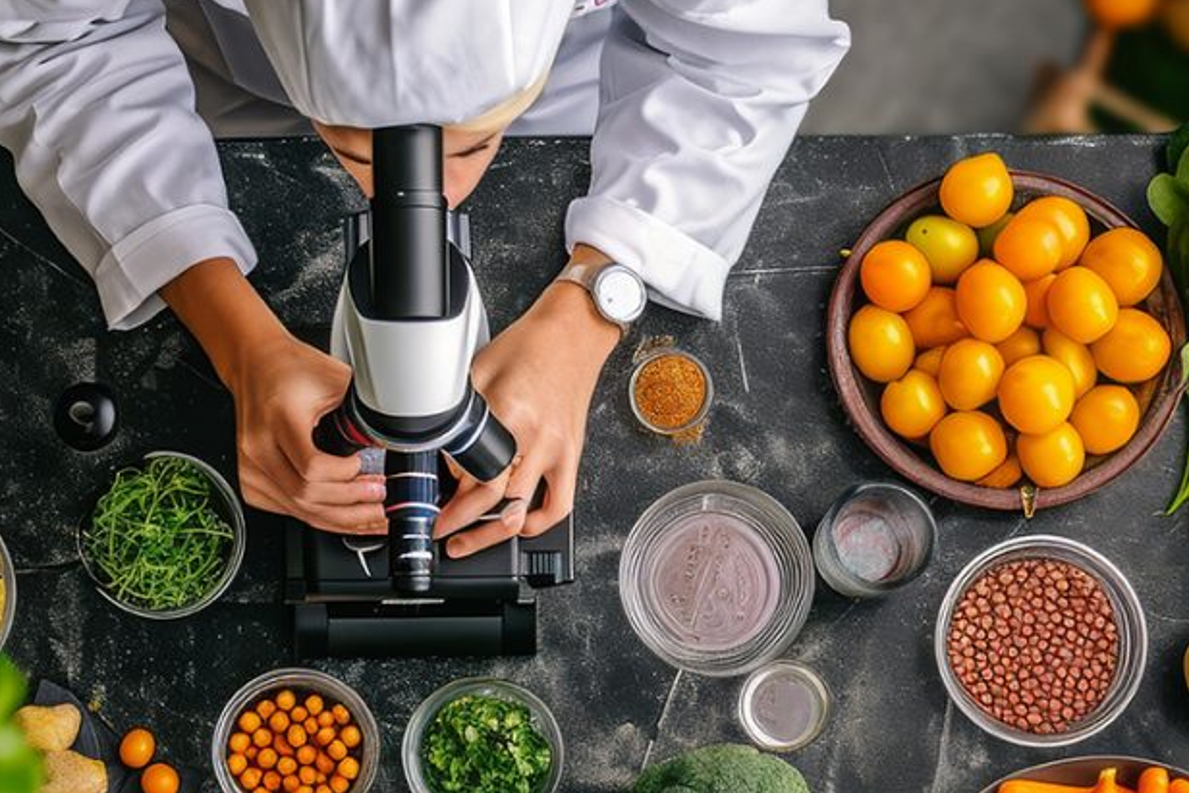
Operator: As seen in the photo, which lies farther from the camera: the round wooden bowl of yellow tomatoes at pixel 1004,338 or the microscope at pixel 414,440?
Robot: The round wooden bowl of yellow tomatoes
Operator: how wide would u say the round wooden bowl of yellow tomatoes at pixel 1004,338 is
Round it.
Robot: 22 cm
